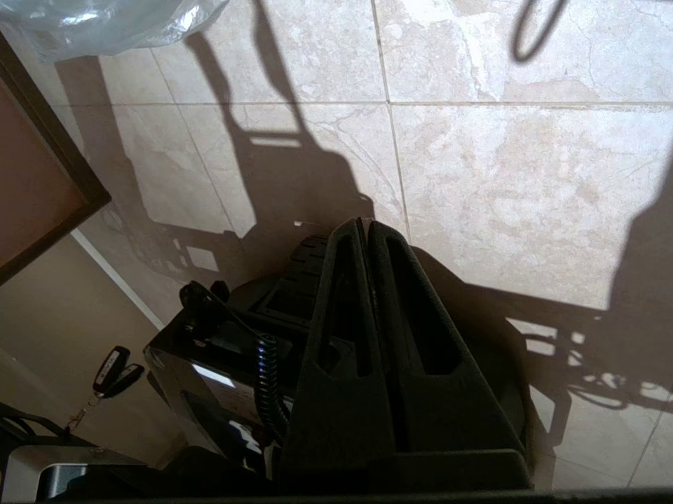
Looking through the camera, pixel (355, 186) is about 54.9 cm away.
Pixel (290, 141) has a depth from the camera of 54.9 cm.
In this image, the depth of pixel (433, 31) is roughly 38.5 cm.
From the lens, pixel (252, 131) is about 57.0 cm away.
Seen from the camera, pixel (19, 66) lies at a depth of 70.8 cm.
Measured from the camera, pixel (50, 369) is 102.4 cm away.
